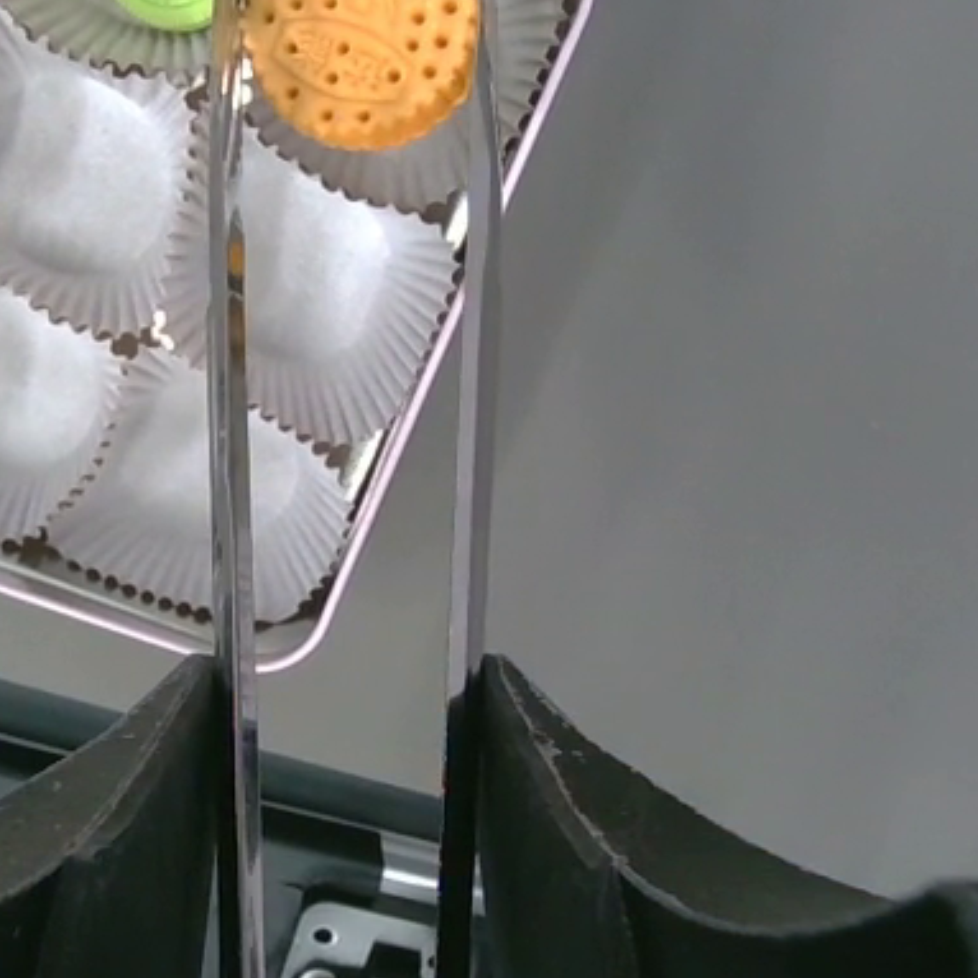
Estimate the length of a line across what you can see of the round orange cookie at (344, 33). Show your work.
Real size ≈ 4.2 cm
Edge pixels: (246, 33), (476, 33)
Size in pixels = 476 − 246 = 230 px
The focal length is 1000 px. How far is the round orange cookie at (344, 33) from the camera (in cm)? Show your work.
Depth = focal length × real size ÷ size in pixels = 1000 × 4.2 ÷ 230 = 18.3 cm
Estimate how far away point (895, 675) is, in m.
0.313
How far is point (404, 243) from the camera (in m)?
0.233
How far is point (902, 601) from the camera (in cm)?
30.3
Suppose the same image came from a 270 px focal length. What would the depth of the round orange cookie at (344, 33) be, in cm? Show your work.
Depth = focal length × real size ÷ size in pixels = 270 × 4.2 ÷ 230 = 4.9 cm
